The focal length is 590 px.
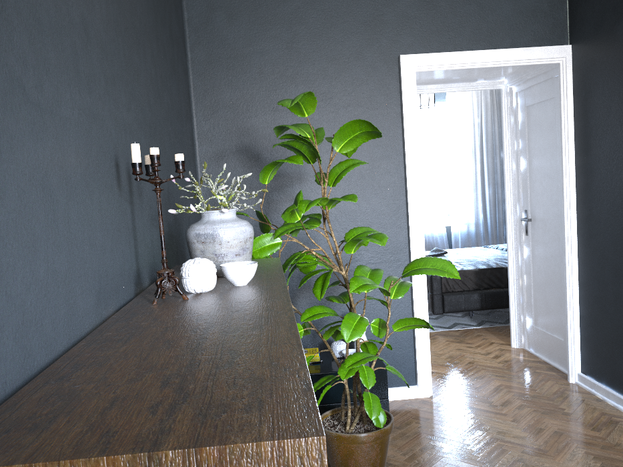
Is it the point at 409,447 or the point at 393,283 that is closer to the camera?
the point at 393,283

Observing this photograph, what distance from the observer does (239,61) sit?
12.5ft

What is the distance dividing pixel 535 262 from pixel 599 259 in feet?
3.20

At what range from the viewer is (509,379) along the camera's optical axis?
168 inches

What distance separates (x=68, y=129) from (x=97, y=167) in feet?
0.72

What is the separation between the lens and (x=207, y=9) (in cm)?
376

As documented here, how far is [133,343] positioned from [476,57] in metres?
3.36

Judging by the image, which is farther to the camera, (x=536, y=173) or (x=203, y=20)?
(x=536, y=173)

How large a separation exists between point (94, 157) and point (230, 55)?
2.48 m

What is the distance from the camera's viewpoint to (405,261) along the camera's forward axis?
156 inches

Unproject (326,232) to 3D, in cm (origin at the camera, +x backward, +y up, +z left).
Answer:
(-288, 0, -7)

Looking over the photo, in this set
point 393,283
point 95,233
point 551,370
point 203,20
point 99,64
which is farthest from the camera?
point 551,370

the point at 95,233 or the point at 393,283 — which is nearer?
the point at 95,233

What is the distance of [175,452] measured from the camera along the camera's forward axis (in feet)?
2.13

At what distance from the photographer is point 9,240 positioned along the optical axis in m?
0.96

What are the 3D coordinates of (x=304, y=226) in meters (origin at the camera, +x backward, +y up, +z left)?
(-2.77, 0.03, 0.03)

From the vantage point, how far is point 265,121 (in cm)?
384

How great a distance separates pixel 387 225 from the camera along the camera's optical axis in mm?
3947

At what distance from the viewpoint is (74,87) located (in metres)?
1.38

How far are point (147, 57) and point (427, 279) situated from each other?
4130 mm

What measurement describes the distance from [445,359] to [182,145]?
2.86 meters

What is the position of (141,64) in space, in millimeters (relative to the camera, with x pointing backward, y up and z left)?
(-2236, 638, 641)

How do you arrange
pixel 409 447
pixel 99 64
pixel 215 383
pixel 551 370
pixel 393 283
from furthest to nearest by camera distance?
pixel 551 370, pixel 409 447, pixel 393 283, pixel 99 64, pixel 215 383
